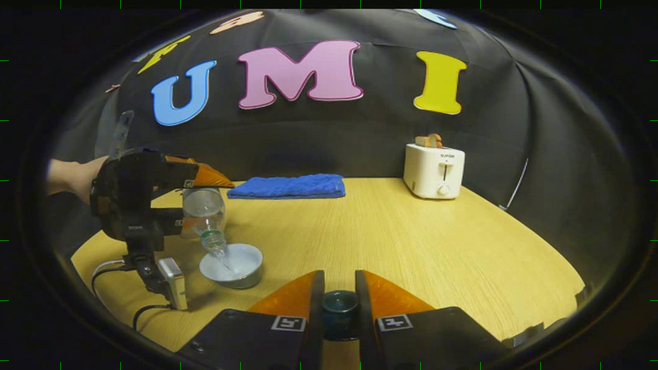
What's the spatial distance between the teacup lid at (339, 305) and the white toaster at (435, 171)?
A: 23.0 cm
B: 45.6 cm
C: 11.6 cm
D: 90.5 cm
B
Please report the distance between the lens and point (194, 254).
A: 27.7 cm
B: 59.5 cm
A
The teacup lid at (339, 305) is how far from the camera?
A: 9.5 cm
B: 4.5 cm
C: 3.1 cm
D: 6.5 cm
A
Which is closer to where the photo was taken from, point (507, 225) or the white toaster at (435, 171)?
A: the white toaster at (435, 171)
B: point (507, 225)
B
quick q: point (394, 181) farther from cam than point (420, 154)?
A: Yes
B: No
A
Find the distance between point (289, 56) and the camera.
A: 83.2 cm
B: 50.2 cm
B
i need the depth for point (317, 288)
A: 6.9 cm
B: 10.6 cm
B
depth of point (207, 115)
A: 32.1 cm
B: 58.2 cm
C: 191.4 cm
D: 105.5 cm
B
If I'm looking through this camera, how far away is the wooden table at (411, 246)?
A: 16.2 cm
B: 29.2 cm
B
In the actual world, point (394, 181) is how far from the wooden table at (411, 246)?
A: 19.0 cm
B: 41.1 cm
B
